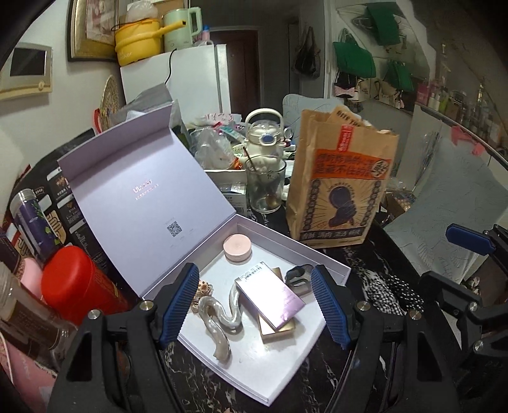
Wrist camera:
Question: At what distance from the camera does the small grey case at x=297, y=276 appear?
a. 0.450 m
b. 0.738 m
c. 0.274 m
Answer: c.

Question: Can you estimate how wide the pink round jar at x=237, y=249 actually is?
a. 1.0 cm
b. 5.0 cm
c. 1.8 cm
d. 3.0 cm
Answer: b.

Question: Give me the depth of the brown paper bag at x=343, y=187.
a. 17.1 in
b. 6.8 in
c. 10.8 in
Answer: c.

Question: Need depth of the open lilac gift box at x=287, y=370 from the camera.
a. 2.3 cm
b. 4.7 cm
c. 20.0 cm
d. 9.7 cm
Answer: c.

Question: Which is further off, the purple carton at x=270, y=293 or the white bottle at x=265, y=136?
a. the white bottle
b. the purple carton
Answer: a.

